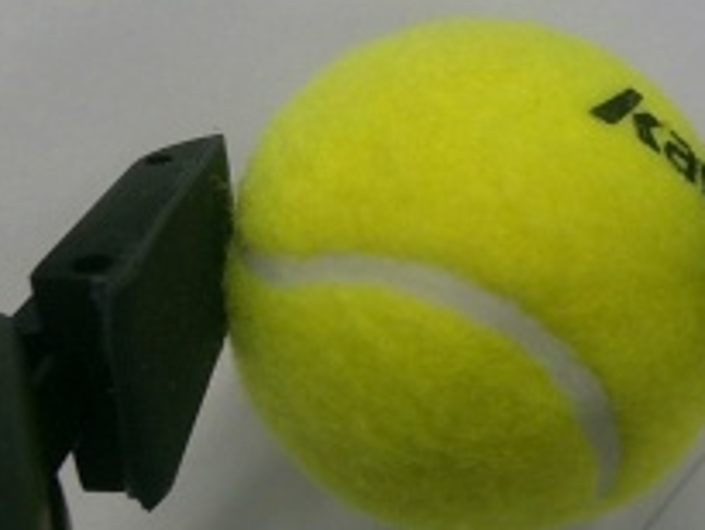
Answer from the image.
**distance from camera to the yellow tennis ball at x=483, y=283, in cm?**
6.2

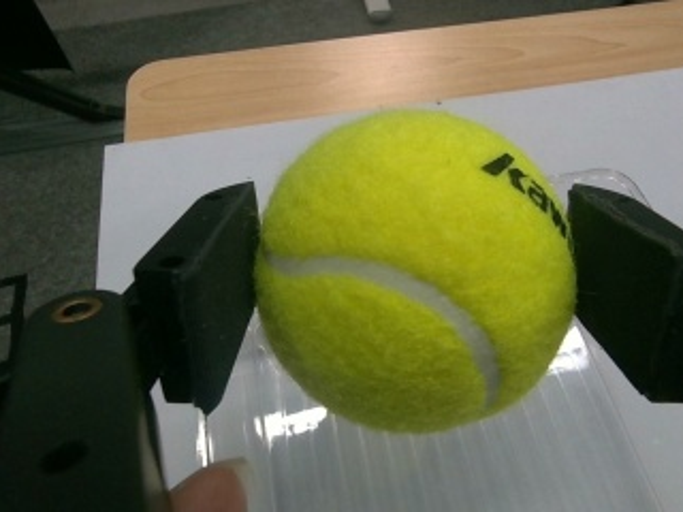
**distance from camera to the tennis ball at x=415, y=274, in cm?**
6.3

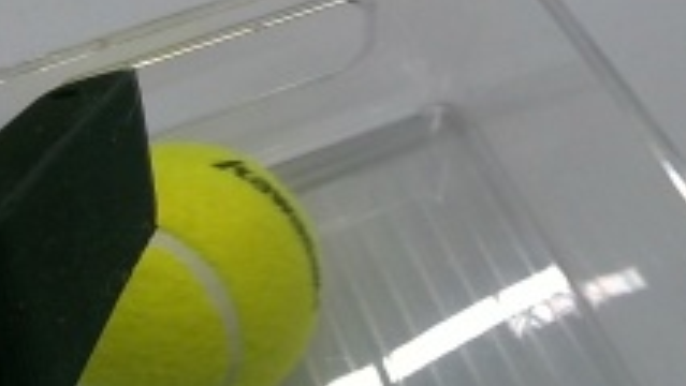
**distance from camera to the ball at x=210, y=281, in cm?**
14.5

